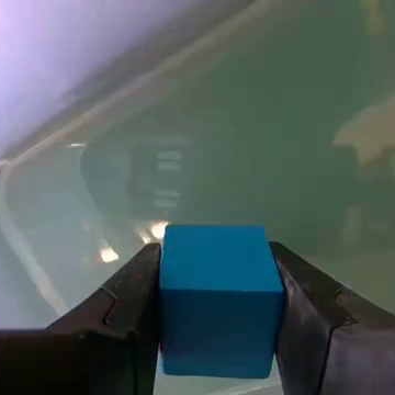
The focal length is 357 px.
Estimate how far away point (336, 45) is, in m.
0.093
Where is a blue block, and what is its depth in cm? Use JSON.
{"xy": [221, 295], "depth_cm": 8.0}
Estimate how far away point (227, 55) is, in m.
0.101
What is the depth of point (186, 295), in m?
0.081
